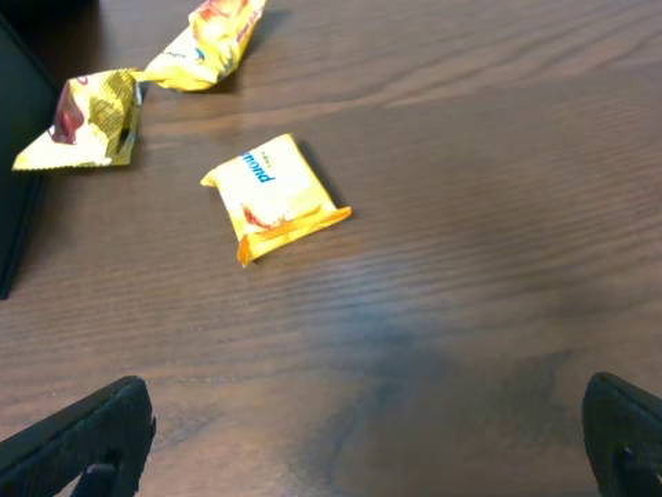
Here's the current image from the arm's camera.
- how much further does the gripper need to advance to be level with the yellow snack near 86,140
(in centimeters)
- Around 18.9cm to go.
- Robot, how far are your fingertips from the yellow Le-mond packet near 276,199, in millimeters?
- Close to 153mm.
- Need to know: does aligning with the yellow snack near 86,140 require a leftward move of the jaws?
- yes
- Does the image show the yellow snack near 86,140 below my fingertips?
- No.
